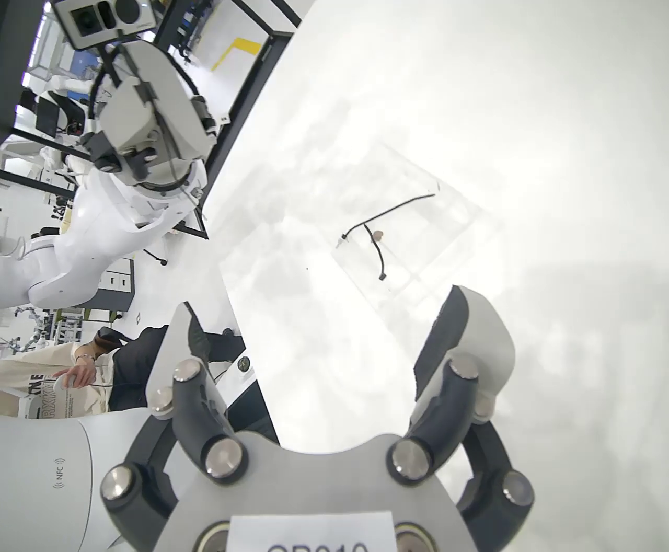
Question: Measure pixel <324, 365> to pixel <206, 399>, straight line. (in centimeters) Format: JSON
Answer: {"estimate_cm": 20.0}

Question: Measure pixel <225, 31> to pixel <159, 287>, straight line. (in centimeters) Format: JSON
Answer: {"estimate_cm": 286.8}

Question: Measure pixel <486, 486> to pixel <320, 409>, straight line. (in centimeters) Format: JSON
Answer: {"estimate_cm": 21.3}

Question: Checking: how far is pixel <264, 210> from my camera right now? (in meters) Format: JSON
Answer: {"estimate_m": 0.385}

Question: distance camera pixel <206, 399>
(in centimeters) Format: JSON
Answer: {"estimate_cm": 7.2}

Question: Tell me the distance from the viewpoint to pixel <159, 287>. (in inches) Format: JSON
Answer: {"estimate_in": 90.7}

